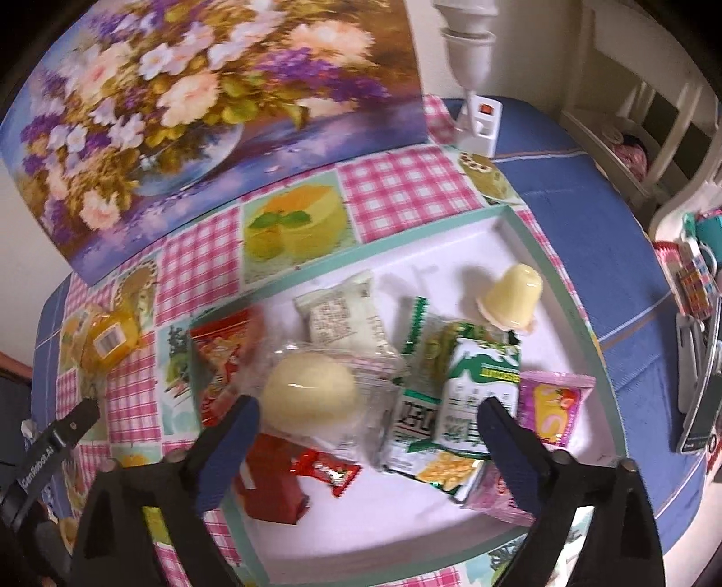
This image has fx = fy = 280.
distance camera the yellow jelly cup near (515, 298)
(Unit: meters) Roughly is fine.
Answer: Depth: 0.16 m.
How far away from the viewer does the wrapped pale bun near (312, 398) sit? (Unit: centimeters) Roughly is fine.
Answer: Maybe 14 cm.
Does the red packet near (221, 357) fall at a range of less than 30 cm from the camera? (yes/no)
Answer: yes
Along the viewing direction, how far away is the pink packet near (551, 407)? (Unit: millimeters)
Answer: 134 mm or so.
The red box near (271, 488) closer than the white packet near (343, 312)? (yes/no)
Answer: yes
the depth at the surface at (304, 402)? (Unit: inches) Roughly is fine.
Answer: About 6 in.
